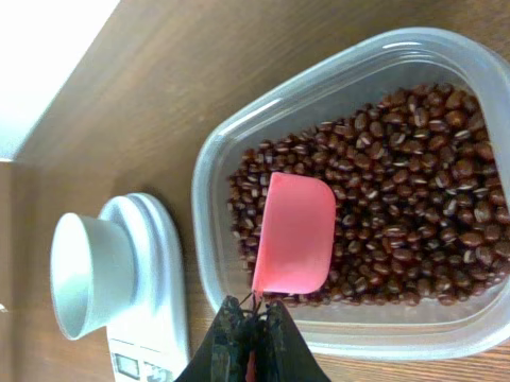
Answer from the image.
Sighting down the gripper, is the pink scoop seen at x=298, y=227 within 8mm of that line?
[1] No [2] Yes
[1]
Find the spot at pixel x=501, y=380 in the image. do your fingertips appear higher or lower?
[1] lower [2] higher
[2]
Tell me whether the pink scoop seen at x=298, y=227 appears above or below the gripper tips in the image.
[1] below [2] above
[2]
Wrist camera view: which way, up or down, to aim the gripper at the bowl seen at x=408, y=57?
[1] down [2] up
[2]
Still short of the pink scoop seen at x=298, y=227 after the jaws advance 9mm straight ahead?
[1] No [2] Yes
[2]
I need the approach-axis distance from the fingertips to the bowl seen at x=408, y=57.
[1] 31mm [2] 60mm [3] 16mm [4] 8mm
[2]
